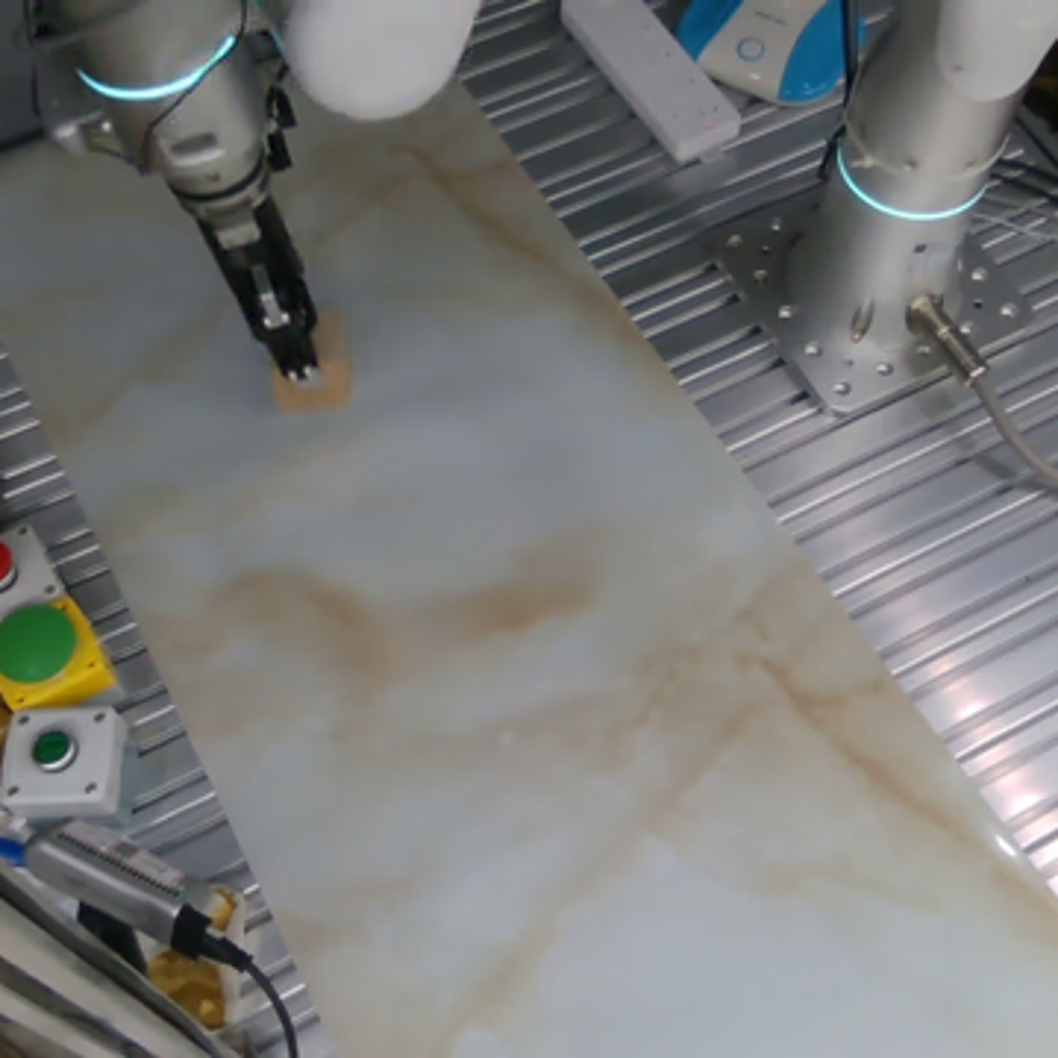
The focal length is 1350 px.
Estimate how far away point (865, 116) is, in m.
1.033
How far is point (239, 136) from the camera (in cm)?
84.9
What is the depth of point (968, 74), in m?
0.948
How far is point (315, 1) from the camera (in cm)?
67.9
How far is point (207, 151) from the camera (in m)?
0.840
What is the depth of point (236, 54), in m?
0.822
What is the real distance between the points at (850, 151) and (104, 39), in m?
0.577
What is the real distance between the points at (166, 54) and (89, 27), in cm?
4.3
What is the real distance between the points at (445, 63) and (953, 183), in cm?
49.2
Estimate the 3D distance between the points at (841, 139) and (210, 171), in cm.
50.6
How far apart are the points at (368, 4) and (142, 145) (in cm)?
22.3
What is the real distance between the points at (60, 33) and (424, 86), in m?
0.214
